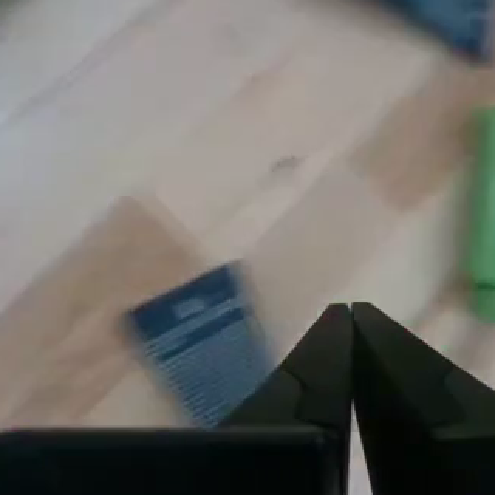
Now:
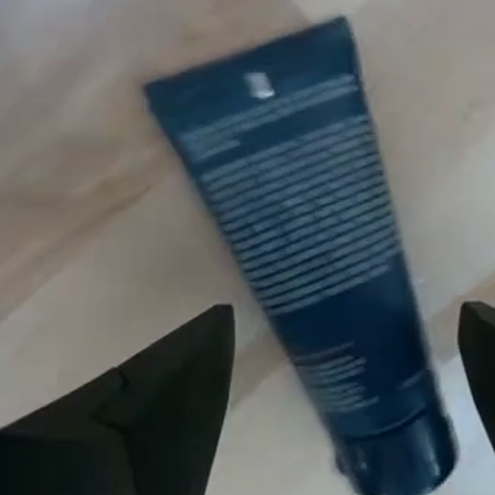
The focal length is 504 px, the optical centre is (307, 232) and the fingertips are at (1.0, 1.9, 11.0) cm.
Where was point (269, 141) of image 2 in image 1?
[201, 337]
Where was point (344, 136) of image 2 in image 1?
[235, 331]
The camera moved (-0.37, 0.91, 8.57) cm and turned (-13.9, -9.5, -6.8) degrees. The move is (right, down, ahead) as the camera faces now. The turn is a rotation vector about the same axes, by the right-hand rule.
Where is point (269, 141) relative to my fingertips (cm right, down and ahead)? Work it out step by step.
Match in image 1: (201, 337)
Lens distortion: small
Corrected for the turn = (201, 337) rotated by (13.9, 9.5, 6.8) degrees = (283, 205)
Shift in y = 205 - 141 = 64 px
Pixels from centre = 205 - 232 = -27 px
Depth = (focal length * move down - pixels from centre * move ahead) / shift = (504 * 0.91 - (-27) * 8.57) / 64 = (458.64 - (-231.39)) / 64 = 690.03 / 64 = 10.8 cm
Right of the camera = (x - centre x) * depth / focal length = (269 - 307) * 10.8 / 504 = -0.8 cm
Down from the camera = (y - centre y) * depth / focal length = (141 - 232) * 10.8 / 504 = -2.0 cm
Offset = (right, down, depth) - fingertips = (-0.8, -2.0, 10.8) - (1.0, 1.9, 11.0) = (-1.8, -3.9, -0.2) cm
If I closed now, would that point be between the fingertips? no
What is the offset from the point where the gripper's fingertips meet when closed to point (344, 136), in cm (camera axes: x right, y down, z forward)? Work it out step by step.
Match in image 1: (235, 331)
Lens distortion: small
Corrected for the turn = (235, 331) rotated by (13.9, 9.5, 6.8) degrees = (316, 203)
Shift in y = 203 - 136 = 67 px
Pixels from centre = 203 - 232 = -29 px
Depth = (focal length * move down - pixels from centre * move ahead) / shift = (504 * 0.91 - (-29) * 8.57) / 67 = (458.64 - (-248.53)) / 67 = 707.17 / 67 = 10.6 cm
Right of the camera = (x - centre x) * depth / focal length = (344 - 307) * 10.6 / 504 = 0.8 cm
Down from the camera = (y - centre y) * depth / focal length = (136 - 232) * 10.6 / 504 = -2.0 cm
Offset = (right, down, depth) - fingertips = (0.8, -2.0, 10.6) - (1.0, 1.9, 11.0) = (-0.2, -3.9, -0.4) cm
If I closed now, would that point be between the fingertips? no
